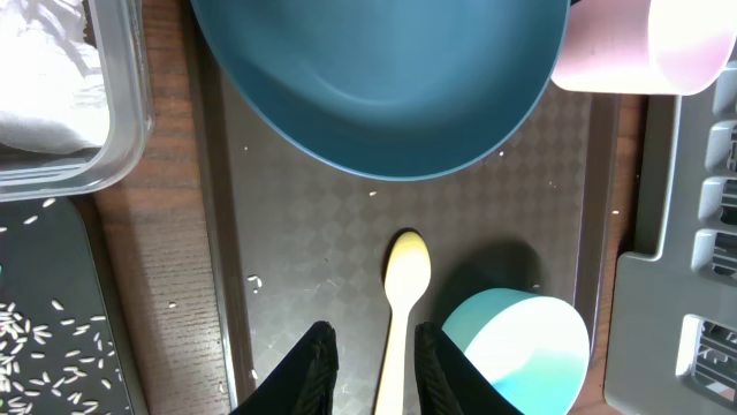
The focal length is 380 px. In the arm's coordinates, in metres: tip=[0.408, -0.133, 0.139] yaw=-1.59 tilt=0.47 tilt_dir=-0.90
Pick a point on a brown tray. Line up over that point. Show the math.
Brown tray: at (305, 220)
Going straight down, the gripper lands at: (283, 227)
Offset right in the image ≈ 0.014 m
Offset up in the image ≈ 0.003 m
Image right, in the arm's axes = (cos(yaw), sin(yaw)) = (cos(-1.59), sin(-1.59)) = (-0.019, -1.000)
Image up, in the arm's axes = (-sin(yaw), cos(yaw)) = (1.000, -0.019)
Move = offset right × image right + offset up × image up = 0.014 × (-0.019, -1.000) + 0.003 × (1.000, -0.019) = (0.003, -0.014) m
Target = tip + move = (0.408, -0.133) + (0.003, -0.014) = (0.411, -0.147) m
Length of the move = √(0.003² + (-0.014)²) = 0.014 m
Lined up before the move (within 0.02 m)? 0.014 < 0.02, so yes
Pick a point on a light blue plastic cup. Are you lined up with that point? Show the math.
Light blue plastic cup: at (518, 332)
Going straight down, the gripper lands at: (283, 227)
Offset right in the image ≈ 0.187 m
Offset up in the image ≈ -0.099 m
Image right, in the arm's axes = (cos(yaw), sin(yaw)) = (cos(-1.59), sin(-1.59)) = (-0.019, -1.000)
Image up, in the arm's axes = (-sin(yaw), cos(yaw)) = (1.000, -0.019)
Move = offset right × image right + offset up × image up = 0.187 × (-0.019, -1.000) + (-0.099) × (1.000, -0.019) = (-0.103, -0.185) m
Target = tip + move = (0.408, -0.133) + (-0.103, -0.185) = (0.305, -0.318) m
Length of the move = √((-0.103)² + (-0.185)²) = 0.212 m
Lined up (within 0.02 m)? 0.212 ≥ 0.02, so no
